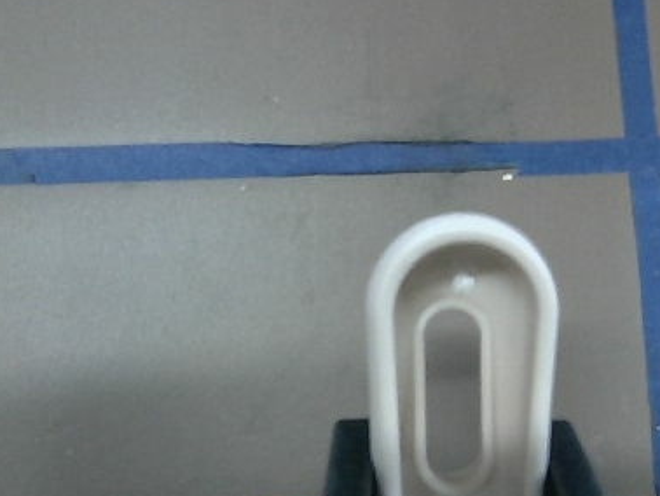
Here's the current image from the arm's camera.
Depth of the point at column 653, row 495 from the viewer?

0.211 meters

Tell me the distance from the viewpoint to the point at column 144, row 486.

0.214 meters

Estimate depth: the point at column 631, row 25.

0.232 meters

